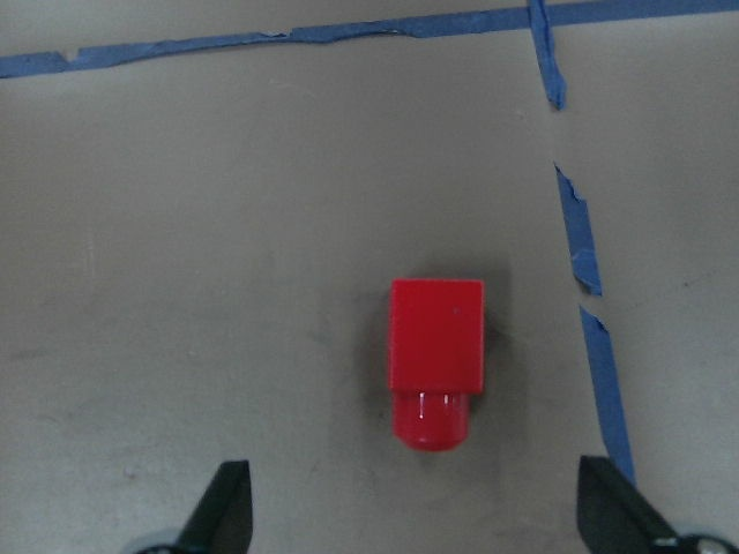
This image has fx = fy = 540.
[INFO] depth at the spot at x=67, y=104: 0.22 metres
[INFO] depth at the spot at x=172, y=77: 0.22 metres
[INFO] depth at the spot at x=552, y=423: 0.21 metres
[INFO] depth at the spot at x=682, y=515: 0.20 metres
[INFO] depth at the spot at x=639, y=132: 0.22 metres
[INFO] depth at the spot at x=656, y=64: 0.23 metres
